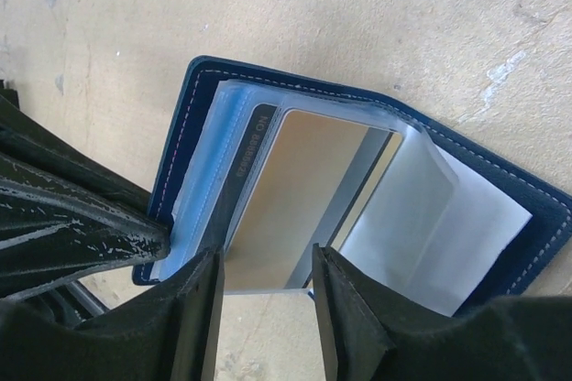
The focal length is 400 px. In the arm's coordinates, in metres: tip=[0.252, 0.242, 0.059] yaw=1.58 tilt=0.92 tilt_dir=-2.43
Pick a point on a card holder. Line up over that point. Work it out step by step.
Card holder: pixel (557, 212)
Going straight down, the gripper lands at: (284, 232)
Gap right in the picture ~ 0.083 m
Gap up in the picture ~ 0.014 m
Picture right, in the arm's axes = (cos(yaw), sin(yaw)) = (cos(1.58), sin(1.58)) = (-0.009, 1.000)
Picture up, in the arm's axes = (-sin(yaw), cos(yaw)) = (-1.000, -0.009)
Move = gap right * picture right + gap up * picture up = 0.083 * (-0.009, 1.000) + 0.014 * (-1.000, -0.009) = (-0.015, 0.083) m
Target = tip + move = (0.252, 0.242) + (-0.015, 0.083) = (0.237, 0.325) m
Length of the move = sqrt((-0.015)**2 + 0.083**2) = 0.084 m
Lined up to begin with (within 0.02 m)? 0.084 >= 0.02, so no
